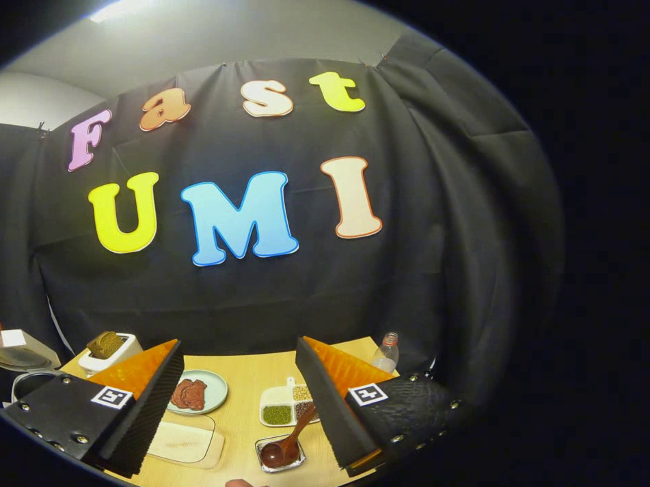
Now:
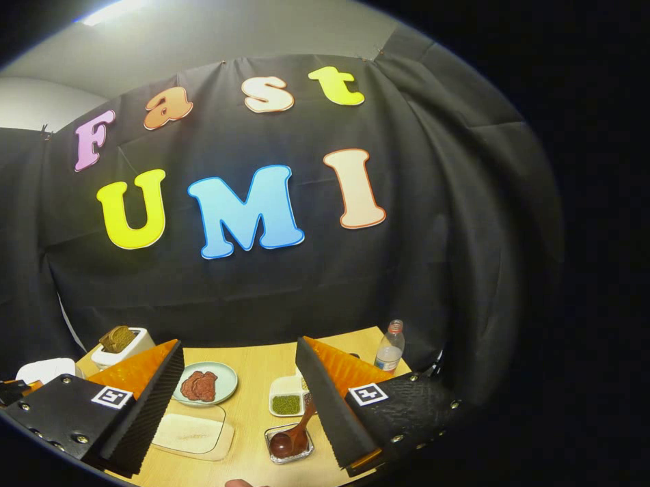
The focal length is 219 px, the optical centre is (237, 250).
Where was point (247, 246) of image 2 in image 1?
[240, 254]
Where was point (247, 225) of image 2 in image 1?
[240, 232]
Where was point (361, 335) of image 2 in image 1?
[355, 345]
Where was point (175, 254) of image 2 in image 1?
[166, 260]
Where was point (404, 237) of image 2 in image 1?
[400, 247]
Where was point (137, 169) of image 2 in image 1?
[130, 170]
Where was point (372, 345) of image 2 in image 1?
[366, 356]
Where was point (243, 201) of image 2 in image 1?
[237, 207]
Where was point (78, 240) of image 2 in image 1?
[68, 242]
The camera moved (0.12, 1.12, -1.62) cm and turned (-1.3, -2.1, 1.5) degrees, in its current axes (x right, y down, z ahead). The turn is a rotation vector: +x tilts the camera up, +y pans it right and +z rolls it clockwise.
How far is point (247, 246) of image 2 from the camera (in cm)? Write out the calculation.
In image 1: (240, 254)
Lens distortion: small
With the camera's turn undone = (240, 254) rotated by (1.3, 2.1, -1.5) degrees = (248, 249)
Disparity in y = 249 - 246 = 3 px, too small to triangulate
Depth: about 70.9 cm
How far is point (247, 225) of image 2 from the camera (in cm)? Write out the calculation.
In image 1: (240, 232)
Lens distortion: small
With the camera's turn undone = (240, 232) rotated by (1.3, 2.1, -1.5) degrees = (248, 227)
Disparity in y = 227 - 225 = 2 px, too small to triangulate
Depth: about 70.2 cm
